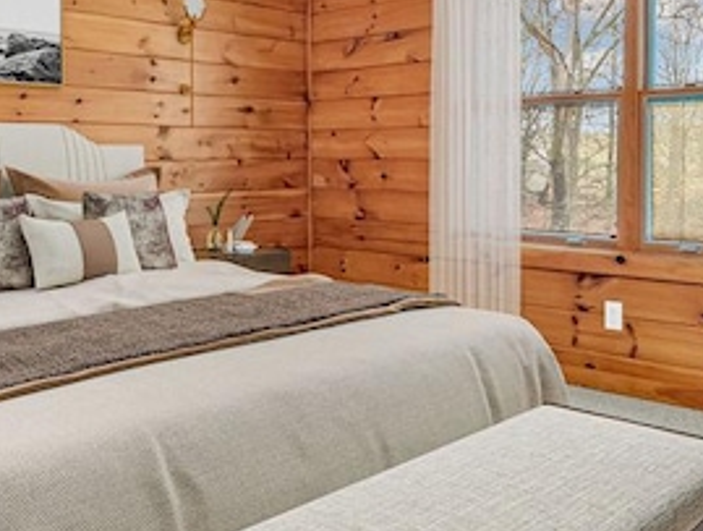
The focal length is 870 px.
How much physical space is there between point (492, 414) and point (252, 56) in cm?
308

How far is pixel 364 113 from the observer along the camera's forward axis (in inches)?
196

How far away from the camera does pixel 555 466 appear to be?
73.7 inches

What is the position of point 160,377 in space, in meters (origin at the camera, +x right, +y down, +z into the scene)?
(-0.44, 0.25, 2.01)

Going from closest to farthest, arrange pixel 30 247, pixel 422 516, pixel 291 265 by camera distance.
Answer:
1. pixel 422 516
2. pixel 30 247
3. pixel 291 265

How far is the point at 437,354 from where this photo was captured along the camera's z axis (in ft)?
7.92

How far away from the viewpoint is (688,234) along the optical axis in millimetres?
3858

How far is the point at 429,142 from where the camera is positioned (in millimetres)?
4596

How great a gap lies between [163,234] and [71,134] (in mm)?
872

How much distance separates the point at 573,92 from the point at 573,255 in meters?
0.79

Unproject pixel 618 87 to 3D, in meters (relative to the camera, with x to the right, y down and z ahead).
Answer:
(1.25, -0.84, 4.01)

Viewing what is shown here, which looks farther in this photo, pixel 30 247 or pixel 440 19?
pixel 440 19

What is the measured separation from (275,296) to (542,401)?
0.89 m

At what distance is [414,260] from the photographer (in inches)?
189

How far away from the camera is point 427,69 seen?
4.64 meters

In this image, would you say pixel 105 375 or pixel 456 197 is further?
pixel 456 197

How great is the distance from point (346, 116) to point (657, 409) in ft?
7.81

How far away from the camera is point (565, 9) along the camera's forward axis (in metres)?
4.20

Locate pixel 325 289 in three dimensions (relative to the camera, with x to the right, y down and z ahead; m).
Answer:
(-0.09, 0.07, 3.01)

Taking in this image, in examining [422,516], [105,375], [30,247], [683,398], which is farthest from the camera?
[683,398]

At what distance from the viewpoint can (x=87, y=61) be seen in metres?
4.12

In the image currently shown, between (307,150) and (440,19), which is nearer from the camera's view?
(440,19)

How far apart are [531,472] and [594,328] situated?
2406mm
